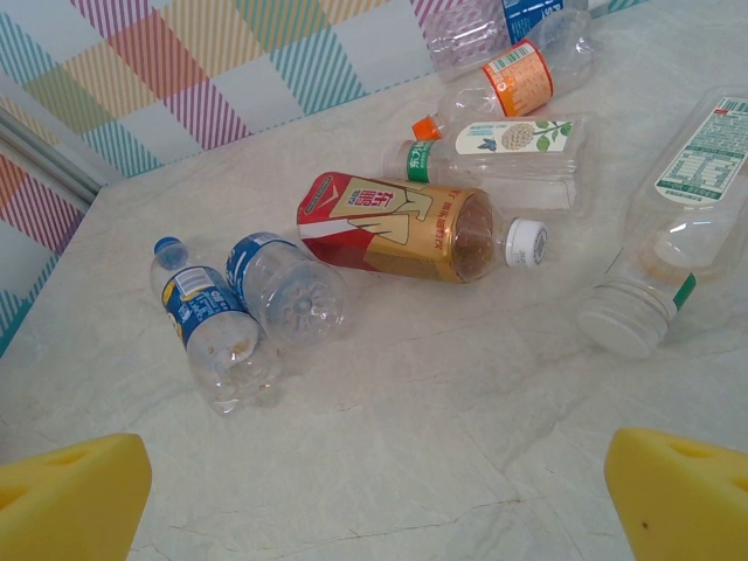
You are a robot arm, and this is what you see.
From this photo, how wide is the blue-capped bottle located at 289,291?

about 0.061 meters

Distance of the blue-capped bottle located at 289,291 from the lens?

about 0.307 meters

